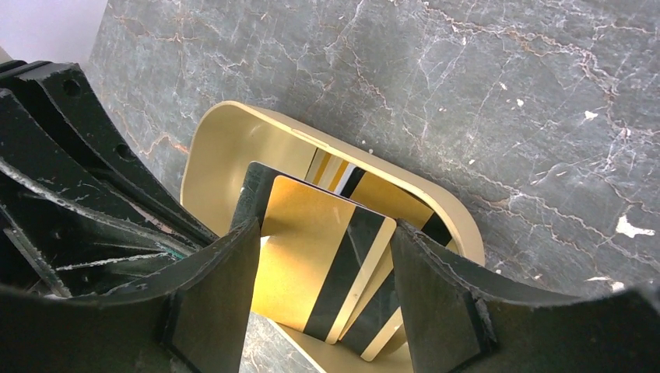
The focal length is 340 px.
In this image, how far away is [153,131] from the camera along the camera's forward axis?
34.2cm

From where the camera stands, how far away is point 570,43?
0.138m

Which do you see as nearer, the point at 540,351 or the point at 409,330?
the point at 540,351

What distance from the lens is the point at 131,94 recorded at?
0.370 metres

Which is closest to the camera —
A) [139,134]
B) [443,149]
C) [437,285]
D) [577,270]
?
[437,285]

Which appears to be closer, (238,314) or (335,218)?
(238,314)

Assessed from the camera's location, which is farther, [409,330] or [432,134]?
[432,134]

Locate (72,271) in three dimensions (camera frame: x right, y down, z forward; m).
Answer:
(-0.119, 0.039, 0.155)

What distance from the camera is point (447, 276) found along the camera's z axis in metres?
0.084

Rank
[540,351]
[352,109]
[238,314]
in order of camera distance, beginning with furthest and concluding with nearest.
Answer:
[352,109] > [238,314] > [540,351]

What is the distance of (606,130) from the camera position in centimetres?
13.1

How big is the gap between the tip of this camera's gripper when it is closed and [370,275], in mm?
30

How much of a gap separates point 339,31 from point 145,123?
0.249m

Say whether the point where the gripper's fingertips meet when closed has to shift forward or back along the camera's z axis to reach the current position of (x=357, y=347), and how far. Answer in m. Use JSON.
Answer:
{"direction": "forward", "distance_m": 0.022}

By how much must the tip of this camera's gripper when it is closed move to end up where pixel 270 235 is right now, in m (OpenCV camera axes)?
(-0.025, 0.005, 0.003)

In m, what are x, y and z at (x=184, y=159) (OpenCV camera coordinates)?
(-0.133, -0.026, 0.309)

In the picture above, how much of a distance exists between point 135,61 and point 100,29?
4.30 inches

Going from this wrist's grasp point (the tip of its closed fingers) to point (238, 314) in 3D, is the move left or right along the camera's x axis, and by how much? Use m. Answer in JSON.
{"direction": "left", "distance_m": 0.029}

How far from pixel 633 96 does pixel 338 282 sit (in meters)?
0.139

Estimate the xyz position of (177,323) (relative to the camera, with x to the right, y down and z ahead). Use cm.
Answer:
(-3.1, 2.8, 6.9)

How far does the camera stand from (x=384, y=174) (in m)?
0.140

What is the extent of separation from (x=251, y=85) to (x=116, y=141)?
12.0cm

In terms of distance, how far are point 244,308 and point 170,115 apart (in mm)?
261

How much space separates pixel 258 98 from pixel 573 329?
237 millimetres

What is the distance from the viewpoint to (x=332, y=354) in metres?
0.170

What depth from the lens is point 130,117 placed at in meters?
0.372

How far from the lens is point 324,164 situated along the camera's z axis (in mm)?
189
